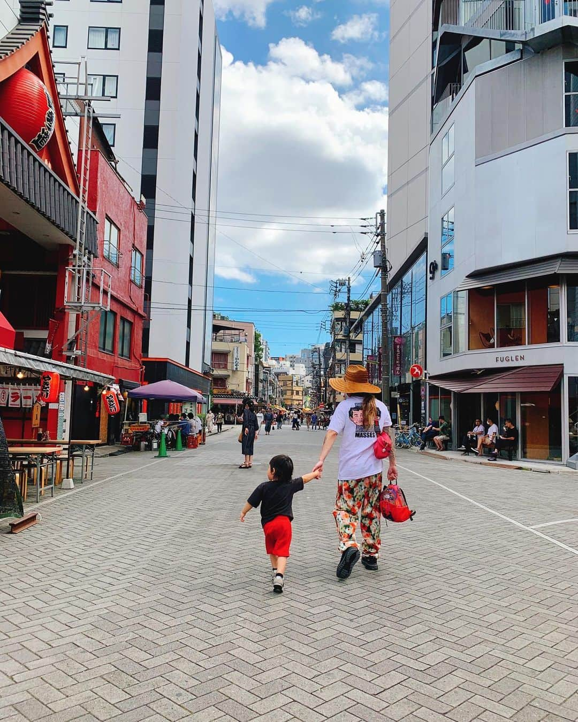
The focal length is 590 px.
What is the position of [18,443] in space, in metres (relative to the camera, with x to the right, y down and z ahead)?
(-5.72, 1.74, 12.52)

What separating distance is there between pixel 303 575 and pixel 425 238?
2982 cm

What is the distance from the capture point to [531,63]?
2216 cm

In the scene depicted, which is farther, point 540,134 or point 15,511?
point 540,134

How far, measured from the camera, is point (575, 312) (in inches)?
795

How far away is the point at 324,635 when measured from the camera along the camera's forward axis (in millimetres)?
4223

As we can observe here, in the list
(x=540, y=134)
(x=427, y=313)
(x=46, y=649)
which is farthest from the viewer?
(x=427, y=313)

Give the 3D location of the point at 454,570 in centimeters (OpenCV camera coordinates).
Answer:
(170, 216, 609)

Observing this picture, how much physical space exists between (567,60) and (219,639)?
24.0 meters

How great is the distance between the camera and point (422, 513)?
962cm

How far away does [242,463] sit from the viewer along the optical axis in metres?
17.0

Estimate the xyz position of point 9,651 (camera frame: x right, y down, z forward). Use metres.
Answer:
(-1.85, 1.92, 3.91)

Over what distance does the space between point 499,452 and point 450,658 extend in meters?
19.5

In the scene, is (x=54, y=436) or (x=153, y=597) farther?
(x=54, y=436)

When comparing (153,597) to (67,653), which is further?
(153,597)

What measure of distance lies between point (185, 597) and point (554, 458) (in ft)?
59.4

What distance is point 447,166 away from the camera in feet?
89.9

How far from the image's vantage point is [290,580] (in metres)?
5.61

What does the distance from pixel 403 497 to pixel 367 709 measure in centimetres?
283

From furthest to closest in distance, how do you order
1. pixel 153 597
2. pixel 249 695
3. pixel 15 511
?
pixel 15 511
pixel 153 597
pixel 249 695

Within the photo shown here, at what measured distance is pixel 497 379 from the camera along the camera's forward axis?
851 inches

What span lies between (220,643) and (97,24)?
174 ft

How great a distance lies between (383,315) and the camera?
2708 cm
